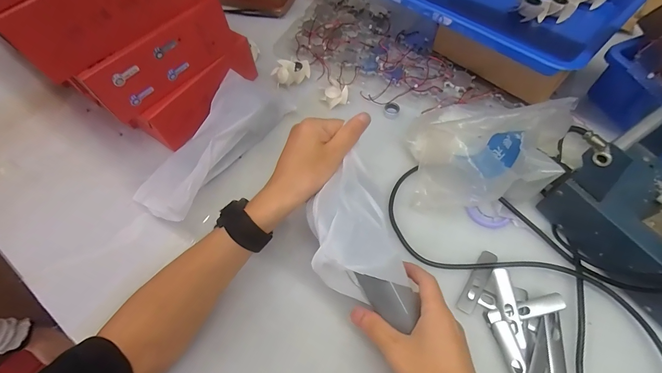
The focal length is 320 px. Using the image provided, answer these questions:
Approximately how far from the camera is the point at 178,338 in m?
0.308

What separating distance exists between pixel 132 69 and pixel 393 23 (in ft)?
1.336

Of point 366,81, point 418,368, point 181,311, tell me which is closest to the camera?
point 418,368

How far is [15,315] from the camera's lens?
29.30 inches

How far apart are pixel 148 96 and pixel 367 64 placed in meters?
0.321

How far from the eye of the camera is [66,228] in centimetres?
40.6

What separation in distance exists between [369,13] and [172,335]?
568 millimetres

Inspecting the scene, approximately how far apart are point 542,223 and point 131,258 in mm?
507

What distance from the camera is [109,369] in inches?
10.61

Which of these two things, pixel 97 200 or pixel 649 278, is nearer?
pixel 649 278

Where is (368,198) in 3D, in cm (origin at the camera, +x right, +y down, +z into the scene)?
(3.5, 1.1, 30.3)

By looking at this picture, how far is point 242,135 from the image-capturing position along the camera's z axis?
0.431 metres

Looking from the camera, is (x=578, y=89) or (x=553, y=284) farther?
(x=578, y=89)

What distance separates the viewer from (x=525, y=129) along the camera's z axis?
35.2cm

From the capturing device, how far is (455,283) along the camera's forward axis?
365 mm

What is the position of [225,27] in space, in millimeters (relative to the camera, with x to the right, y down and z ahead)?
(-143, -215, 437)

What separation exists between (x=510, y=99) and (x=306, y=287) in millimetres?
395

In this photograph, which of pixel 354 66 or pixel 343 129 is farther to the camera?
pixel 354 66

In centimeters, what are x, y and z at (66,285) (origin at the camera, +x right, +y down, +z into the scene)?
(-31.5, 11.8, 38.6)

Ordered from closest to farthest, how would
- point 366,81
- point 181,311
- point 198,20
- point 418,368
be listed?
point 418,368 < point 181,311 < point 198,20 < point 366,81

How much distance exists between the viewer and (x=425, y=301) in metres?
0.283

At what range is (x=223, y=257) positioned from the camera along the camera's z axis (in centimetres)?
31.9

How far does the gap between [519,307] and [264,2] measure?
59.6 centimetres
